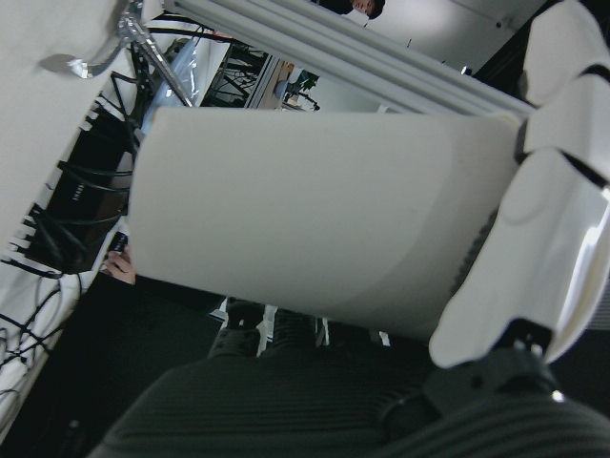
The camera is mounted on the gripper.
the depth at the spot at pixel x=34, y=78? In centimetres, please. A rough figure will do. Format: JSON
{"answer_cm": 35}

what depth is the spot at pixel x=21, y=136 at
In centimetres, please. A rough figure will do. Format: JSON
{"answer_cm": 36}

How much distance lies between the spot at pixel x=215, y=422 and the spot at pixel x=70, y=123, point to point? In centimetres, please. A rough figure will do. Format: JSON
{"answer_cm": 43}

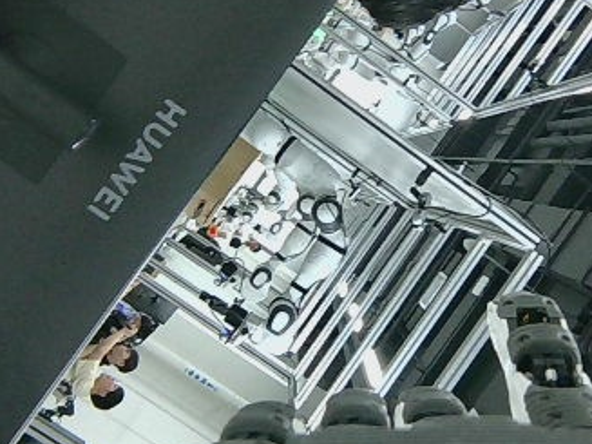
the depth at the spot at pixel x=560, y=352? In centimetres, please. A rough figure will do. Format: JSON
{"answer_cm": 19}

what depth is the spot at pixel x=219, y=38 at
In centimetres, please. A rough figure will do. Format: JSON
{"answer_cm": 65}

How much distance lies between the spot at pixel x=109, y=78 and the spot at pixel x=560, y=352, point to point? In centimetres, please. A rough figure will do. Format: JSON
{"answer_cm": 52}

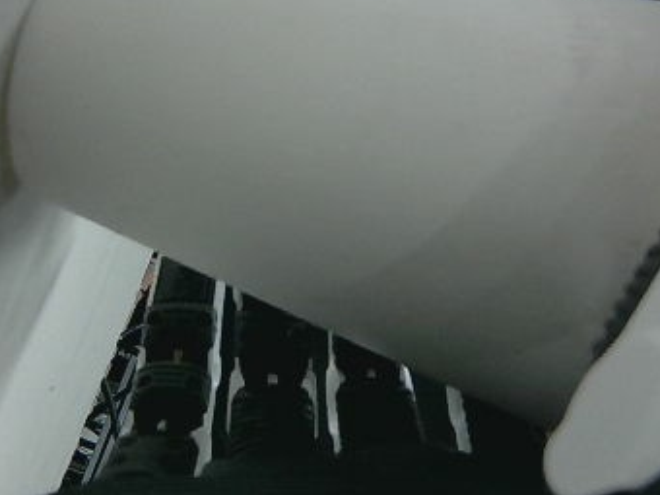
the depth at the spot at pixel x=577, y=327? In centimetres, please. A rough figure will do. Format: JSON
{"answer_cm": 12}

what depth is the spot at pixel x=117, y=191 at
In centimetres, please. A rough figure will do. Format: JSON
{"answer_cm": 15}

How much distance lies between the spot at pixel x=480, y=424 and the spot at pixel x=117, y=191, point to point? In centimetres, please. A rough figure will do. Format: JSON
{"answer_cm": 7}

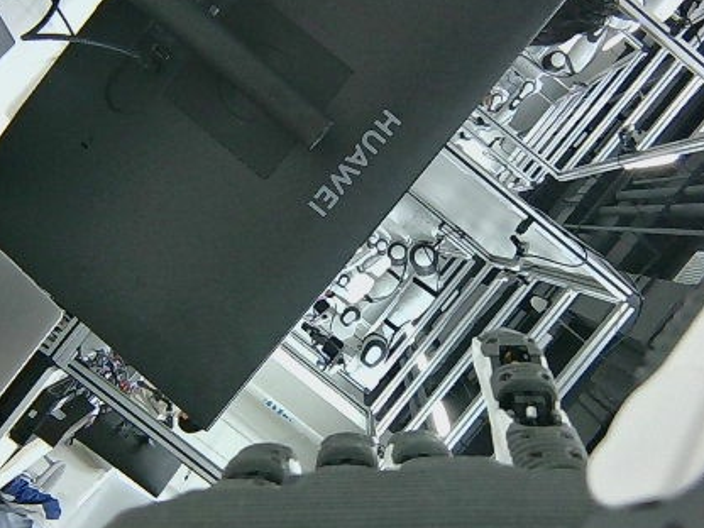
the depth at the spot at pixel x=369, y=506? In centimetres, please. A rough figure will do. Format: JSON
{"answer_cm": 10}

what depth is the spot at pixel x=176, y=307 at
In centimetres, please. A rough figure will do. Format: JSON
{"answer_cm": 68}

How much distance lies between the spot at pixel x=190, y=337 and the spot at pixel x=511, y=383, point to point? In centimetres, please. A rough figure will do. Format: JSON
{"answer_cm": 52}

